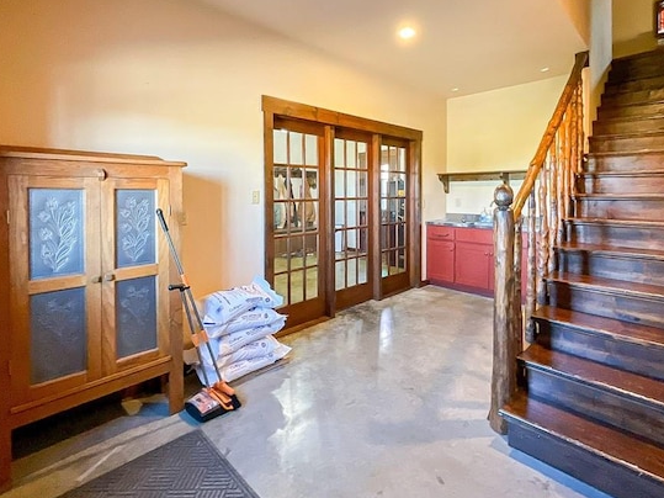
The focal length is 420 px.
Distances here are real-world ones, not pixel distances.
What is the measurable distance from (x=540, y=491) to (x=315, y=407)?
128 cm

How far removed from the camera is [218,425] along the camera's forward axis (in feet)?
7.79

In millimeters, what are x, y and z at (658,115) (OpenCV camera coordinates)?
(2838, -1159, 3504)

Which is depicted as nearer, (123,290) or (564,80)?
(123,290)

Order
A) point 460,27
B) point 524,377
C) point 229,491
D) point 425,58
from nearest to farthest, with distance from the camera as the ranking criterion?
point 229,491, point 524,377, point 460,27, point 425,58

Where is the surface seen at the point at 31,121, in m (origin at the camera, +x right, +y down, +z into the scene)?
(-1.63, -0.69, 2.40)

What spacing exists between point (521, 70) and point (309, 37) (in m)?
2.43

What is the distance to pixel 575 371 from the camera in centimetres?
196

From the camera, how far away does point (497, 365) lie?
213cm

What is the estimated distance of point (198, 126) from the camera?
3.17 meters

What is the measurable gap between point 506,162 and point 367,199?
1.92m

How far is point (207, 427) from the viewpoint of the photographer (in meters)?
2.37

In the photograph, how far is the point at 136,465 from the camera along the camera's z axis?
2.06m

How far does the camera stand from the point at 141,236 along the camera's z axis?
7.84 ft

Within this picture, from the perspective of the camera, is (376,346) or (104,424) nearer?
(104,424)

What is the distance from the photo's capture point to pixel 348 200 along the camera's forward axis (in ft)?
15.4

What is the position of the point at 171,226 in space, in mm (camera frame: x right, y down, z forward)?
(-913, -128, 2464)

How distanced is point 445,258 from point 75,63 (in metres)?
4.34

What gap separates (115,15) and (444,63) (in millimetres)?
2993

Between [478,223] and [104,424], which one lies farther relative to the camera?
[478,223]

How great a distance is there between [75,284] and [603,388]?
257 cm

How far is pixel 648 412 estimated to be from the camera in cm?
171

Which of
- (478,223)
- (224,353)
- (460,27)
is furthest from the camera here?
(478,223)
